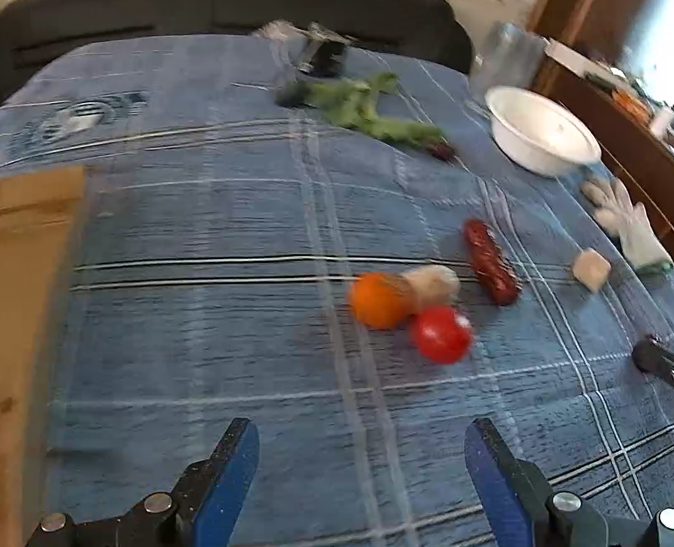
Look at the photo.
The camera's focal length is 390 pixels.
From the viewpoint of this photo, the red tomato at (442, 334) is 185 millimeters away.
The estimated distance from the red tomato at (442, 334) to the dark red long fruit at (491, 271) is 73 millimeters.
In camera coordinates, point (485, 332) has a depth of 220 millimeters.
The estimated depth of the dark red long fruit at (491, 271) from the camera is 233 millimeters.
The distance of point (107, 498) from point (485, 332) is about 219 millimeters.
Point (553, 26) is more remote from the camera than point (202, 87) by 578 millimeters.
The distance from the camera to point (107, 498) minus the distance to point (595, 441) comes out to -59 millimeters.
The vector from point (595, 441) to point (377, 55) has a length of 619 millimeters.
